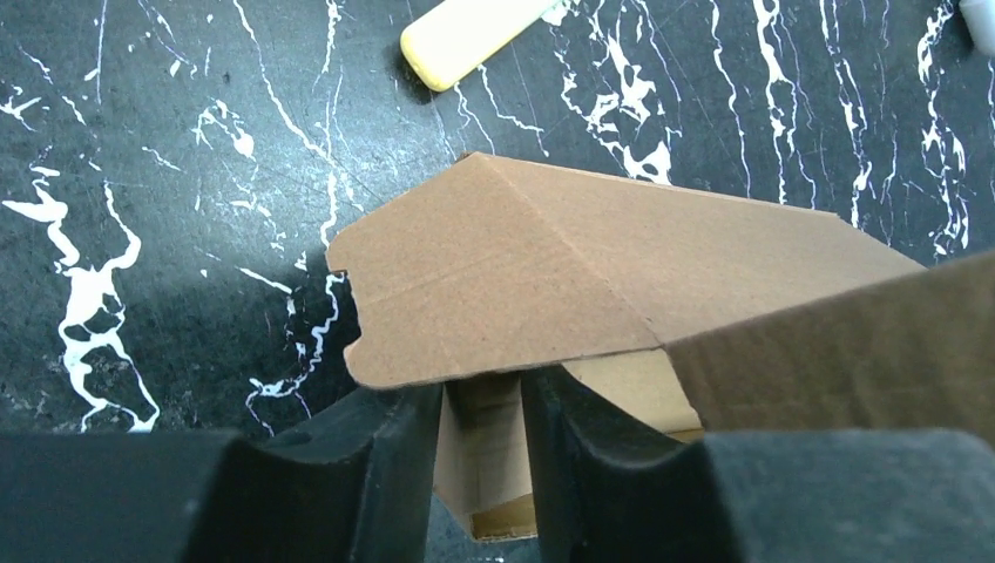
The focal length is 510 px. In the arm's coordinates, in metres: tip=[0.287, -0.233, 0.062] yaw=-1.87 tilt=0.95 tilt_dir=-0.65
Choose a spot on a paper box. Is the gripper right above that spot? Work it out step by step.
Paper box: at (529, 264)
Spot straight below the gripper: (480, 346)
Gap right in the picture: about -0.006 m (as if seen from straight overhead; perspective puts the point's pixel right of the landing spot)
Gap up in the picture: about 0.023 m
Picture right, in the arm's axes = (cos(yaw), sin(yaw)) = (cos(-1.87), sin(-1.87)) = (-0.295, -0.956)
Picture up, in the arm's axes = (-sin(yaw), cos(yaw)) = (0.956, -0.295)
Move = gap right * picture right + gap up * picture up = -0.006 * (-0.295, -0.956) + 0.023 * (0.956, -0.295) = (0.024, -0.001) m
Target = tip + move = (0.287, -0.233) + (0.024, -0.001) = (0.311, -0.234) m
Distance to move = sqrt(0.024^2 + (-0.001)^2) = 0.024 m
Lined up (within 0.02 m)? 0.024 >= 0.02, so no
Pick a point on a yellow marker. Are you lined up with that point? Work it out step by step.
Yellow marker: at (454, 38)
Spot straight below the gripper: (480, 346)
Gap right in the picture: about 0.002 m
Gap up in the picture: about 0.103 m
Picture right, in the arm's axes = (cos(yaw), sin(yaw)) = (cos(-1.87), sin(-1.87)) = (-0.295, -0.956)
Picture up, in the arm's axes = (-sin(yaw), cos(yaw)) = (0.956, -0.295)
Move = gap right * picture right + gap up * picture up = 0.002 * (-0.295, -0.956) + 0.103 * (0.956, -0.295) = (0.098, -0.032) m
Target = tip + move = (0.287, -0.233) + (0.098, -0.032) = (0.385, -0.265) m
Distance to move = sqrt(0.098^2 + (-0.032)^2) = 0.103 m
Lined up (within 0.02 m)? 0.103 >= 0.02, so no
